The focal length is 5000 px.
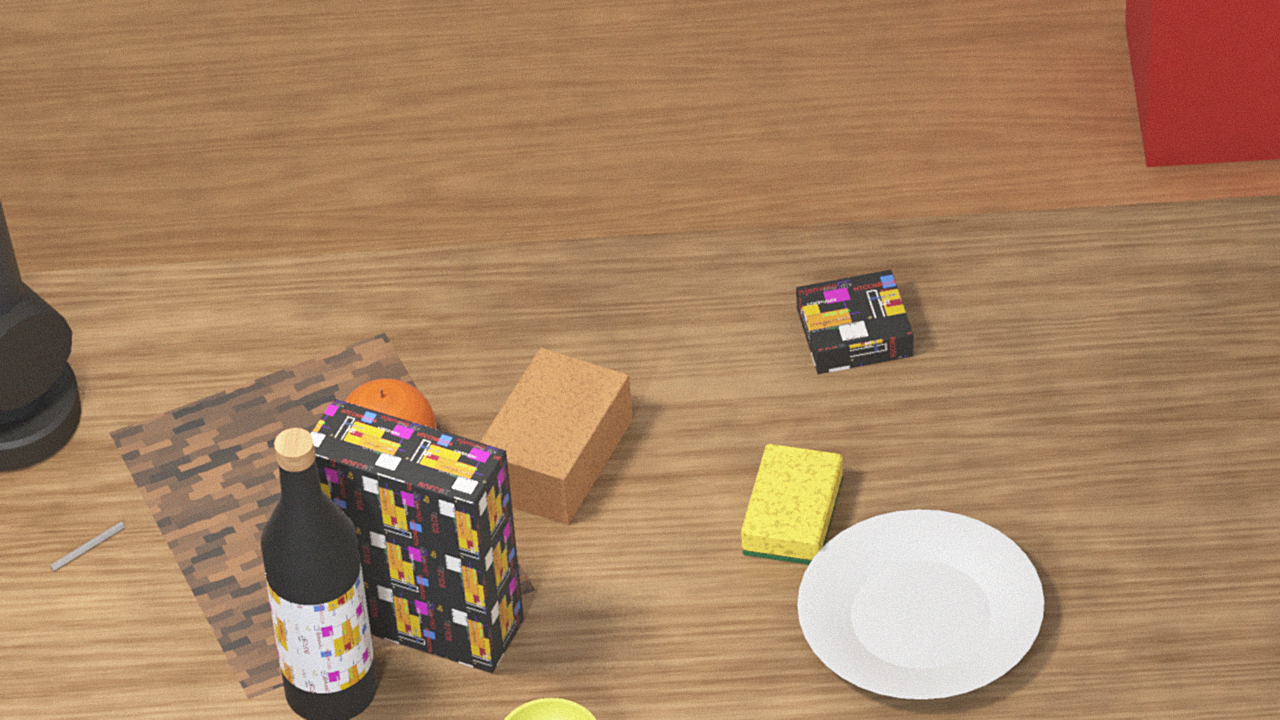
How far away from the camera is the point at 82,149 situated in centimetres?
579.2

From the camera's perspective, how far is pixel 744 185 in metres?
5.699

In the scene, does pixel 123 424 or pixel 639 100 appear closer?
pixel 123 424

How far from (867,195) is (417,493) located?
1812mm

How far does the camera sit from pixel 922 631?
4083 millimetres

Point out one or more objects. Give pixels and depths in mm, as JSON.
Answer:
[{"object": "box", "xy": [854, 321], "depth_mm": 4285}]

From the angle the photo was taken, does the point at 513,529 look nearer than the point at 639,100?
Yes

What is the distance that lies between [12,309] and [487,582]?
19.02 inches

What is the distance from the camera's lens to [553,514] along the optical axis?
418.2 centimetres

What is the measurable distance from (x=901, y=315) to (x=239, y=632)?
635mm

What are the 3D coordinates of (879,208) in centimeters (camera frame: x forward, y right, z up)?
(566.4, 27.1, 17.2)

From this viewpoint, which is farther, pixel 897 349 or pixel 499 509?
pixel 897 349

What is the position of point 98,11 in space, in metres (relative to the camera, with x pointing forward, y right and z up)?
(5.948, -0.644, 0.415)

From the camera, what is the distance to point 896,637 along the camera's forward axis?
4.080 meters

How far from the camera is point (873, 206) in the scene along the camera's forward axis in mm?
5666

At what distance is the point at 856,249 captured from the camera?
14.381 ft

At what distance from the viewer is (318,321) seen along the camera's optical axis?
4.357m

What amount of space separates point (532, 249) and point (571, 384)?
227mm
